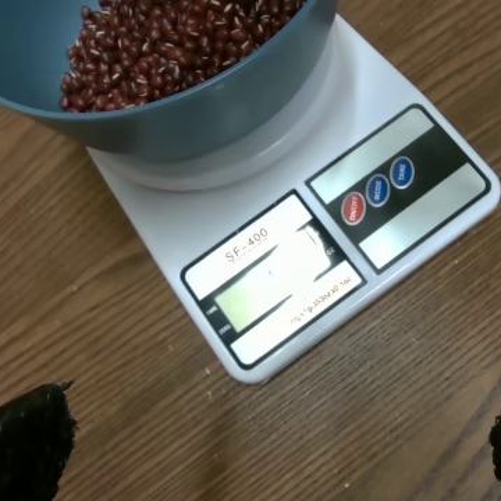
According to the wrist camera, the blue bowl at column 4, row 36 sits relative to the claw's center line at 7.1cm up.
The scale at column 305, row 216 is at a depth of 21.1cm.
The side of the gripper that the blue bowl is on is the left.
The z-distance from the camera to the blue bowl is 19.9cm.
I need to move sideways to line up with the scale, and the move is 0.7cm to the right.
